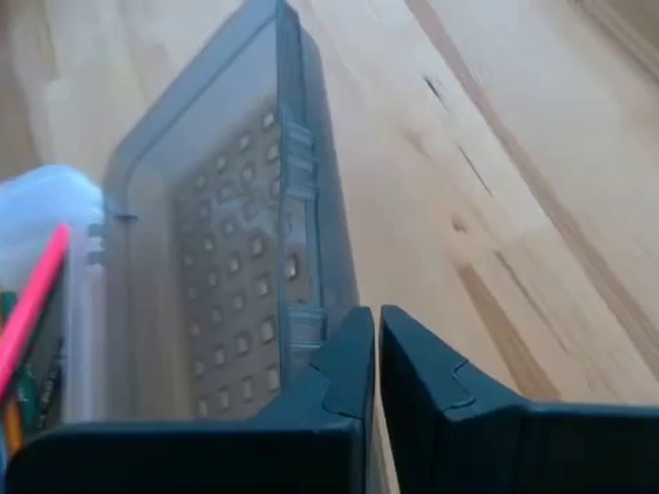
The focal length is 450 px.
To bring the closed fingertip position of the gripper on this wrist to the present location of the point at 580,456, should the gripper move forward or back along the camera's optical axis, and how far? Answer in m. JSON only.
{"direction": "back", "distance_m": 0.074}

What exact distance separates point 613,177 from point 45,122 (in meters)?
0.314

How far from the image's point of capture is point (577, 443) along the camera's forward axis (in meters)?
0.035

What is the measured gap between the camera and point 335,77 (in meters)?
0.224

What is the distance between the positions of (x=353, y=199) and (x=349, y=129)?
0.120 ft

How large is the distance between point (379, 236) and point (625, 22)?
14.2cm

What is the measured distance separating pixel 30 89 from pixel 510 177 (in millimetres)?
307

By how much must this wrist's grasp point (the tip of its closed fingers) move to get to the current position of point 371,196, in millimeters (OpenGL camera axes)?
(8, 41, -87)

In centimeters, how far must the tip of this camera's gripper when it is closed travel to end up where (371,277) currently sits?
7.6

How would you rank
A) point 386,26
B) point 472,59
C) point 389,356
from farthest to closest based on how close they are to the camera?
point 386,26 → point 472,59 → point 389,356

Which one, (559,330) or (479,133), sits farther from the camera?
(479,133)

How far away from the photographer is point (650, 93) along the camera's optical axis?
7.04 inches

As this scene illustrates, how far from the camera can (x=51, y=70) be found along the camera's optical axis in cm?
29.6

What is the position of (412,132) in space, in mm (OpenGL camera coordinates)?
(37, 52, -201)

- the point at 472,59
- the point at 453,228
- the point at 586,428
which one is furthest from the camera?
the point at 472,59

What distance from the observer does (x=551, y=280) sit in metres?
0.166

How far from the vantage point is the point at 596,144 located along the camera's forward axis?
0.178 m

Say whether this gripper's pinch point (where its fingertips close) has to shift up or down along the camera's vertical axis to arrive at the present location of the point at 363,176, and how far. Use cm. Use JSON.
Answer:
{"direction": "up", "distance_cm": 5.0}

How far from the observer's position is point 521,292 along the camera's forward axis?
0.549ft

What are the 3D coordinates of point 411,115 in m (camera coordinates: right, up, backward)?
(0.037, 0.060, -0.204)

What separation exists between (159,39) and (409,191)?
193 millimetres

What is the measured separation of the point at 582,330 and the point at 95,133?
270 millimetres

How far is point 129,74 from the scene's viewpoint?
27.2 cm

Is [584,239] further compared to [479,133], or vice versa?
[479,133]

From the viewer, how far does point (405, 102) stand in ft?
0.680

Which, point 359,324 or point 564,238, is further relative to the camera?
point 564,238

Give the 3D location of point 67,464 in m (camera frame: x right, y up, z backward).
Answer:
(-0.021, -0.017, -0.035)
